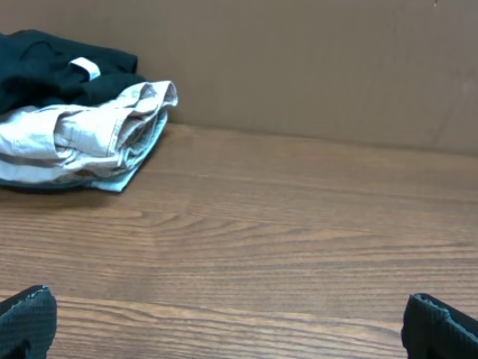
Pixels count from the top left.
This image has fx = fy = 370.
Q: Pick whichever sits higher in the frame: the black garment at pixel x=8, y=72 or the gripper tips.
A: The black garment at pixel x=8, y=72.
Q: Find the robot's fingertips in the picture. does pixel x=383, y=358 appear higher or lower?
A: Lower.
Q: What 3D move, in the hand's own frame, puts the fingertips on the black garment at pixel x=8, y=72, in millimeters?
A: Left 222 mm, then up 9 mm, then forward 296 mm.
